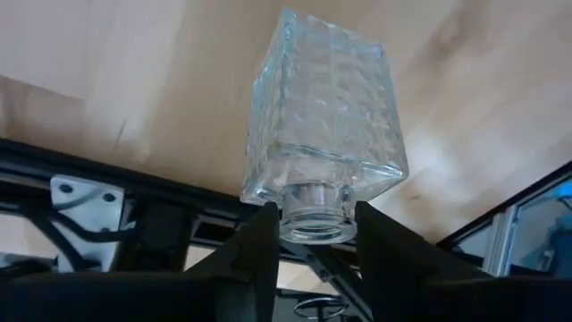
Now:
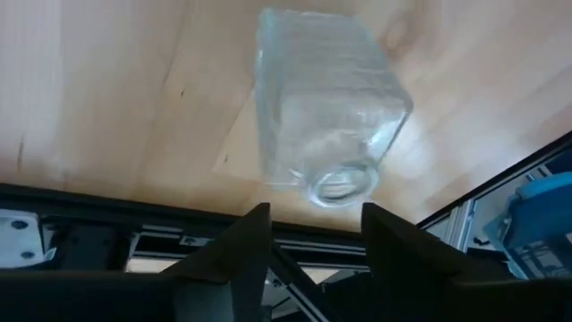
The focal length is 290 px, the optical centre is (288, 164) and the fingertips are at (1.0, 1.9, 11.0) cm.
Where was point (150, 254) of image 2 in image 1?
[207, 239]
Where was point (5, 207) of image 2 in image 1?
[102, 180]
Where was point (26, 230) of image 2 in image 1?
[113, 203]
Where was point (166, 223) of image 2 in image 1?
[226, 208]
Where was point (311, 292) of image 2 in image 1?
[357, 285]
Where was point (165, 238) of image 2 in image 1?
[222, 224]
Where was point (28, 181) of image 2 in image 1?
[119, 161]
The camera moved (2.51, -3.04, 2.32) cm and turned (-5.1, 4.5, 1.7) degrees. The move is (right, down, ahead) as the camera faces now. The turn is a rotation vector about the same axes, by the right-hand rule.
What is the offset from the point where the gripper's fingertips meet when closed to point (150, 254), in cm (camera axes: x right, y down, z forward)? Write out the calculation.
In image 1: (207, 239)
Lens distortion: small
With the camera's turn undone = (207, 239) rotated by (5.1, -4.5, -1.7) degrees = (186, 216)
Disparity in y = 216 − 254 = -38 px
Pixels from centre = 216 − 164 = 52 px
Depth = (focal length × move down − pixels from centre × move ahead) ÷ disparity = (290 × (-3.04) − 52 × 2.32) ÷ (-38) = (-881.6 − 120.64) ÷ (-38) = -1002.24 ÷ (-38) = 26.4 cm
Right of the camera ≈ -12.6 cm
Down from the camera ≈ 8.3 cm
Offset = (right, down, depth) − fingertips = (-12.6, 8.3, 26.4) − (1.0, 1.9, 11.0) = (-13.6, 6.4, 15.4) cm
Between the fingers? no
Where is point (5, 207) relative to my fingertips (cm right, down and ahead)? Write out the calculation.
In image 1: (102, 180)
Lens distortion: small
With the camera's turn undone = (102, 180) rotated by (5.1, -4.5, -1.7) degrees = (69, 160)
Disparity in x = 69 − 5 = 64 px
Pixels from centre = 69 − 288 = -219 px
Depth = (focal length × move right − pixels from centre × move ahead) ÷ disparity = (290 × 2.51 − (-219) × 2.32) ÷ 64 = (727.9 − (-508.08)) ÷ 64 = 1235.98 ÷ 64 = 19.3 cm
Right of the camera ≈ -19.0 cm
Down from the camera ≈ 2.9 cm
Offset = (right, down, depth) − fingertips = (-19.0, 2.9, 19.3) − (1.0, 1.9, 11.0) = (-20.0, 1.0, 8.3) cm
Between the fingers? no
